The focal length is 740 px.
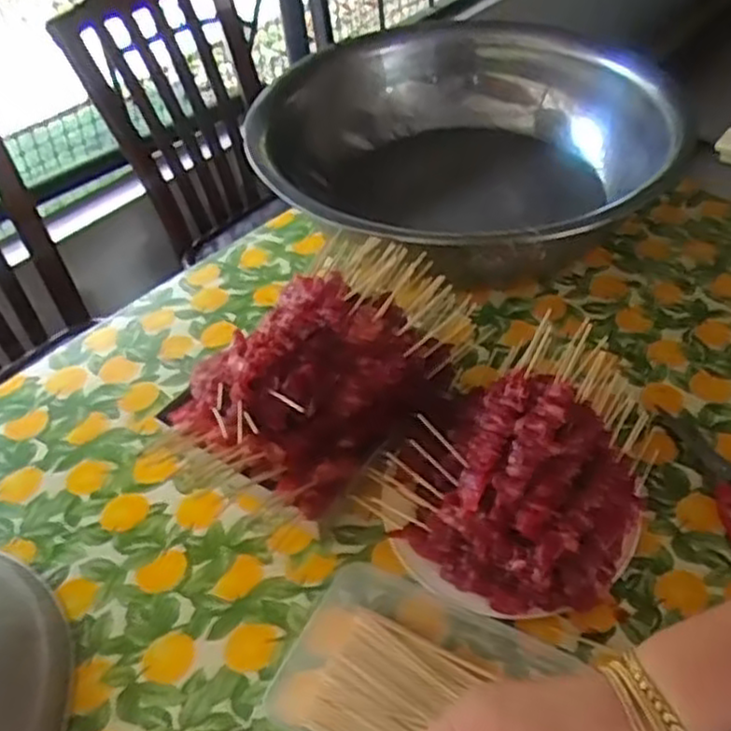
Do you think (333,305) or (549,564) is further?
(333,305)

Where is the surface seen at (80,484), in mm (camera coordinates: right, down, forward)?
(-309, 131, 838)

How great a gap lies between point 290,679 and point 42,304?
105.8 cm

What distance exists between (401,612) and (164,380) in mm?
431

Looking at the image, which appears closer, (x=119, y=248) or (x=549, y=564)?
(x=549, y=564)

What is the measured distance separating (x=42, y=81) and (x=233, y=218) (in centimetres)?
45.7

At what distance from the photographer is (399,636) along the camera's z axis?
66.2 cm

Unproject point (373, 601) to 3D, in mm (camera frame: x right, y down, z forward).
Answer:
(9, 224, 707)

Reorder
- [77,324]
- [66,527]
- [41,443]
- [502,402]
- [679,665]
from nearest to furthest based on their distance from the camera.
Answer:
[679,665], [502,402], [66,527], [41,443], [77,324]

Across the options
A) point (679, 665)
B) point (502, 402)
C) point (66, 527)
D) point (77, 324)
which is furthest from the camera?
point (77, 324)

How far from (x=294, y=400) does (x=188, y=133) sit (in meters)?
1.066

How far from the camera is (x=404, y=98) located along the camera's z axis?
4.021 feet

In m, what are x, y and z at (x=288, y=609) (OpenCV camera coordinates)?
(-0.072, 0.232, 0.716)

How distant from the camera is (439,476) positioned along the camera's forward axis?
2.403 feet

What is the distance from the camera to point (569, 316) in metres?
0.963

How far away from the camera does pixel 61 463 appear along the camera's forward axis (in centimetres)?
85.9

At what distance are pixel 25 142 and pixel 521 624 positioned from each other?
4.625 ft

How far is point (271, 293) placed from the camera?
3.351 ft

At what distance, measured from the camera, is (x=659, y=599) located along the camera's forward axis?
68.3 cm

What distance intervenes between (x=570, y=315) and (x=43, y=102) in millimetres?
1190

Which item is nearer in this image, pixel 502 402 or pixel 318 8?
pixel 502 402

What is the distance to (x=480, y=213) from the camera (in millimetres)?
1215

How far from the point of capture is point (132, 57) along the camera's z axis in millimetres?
1486
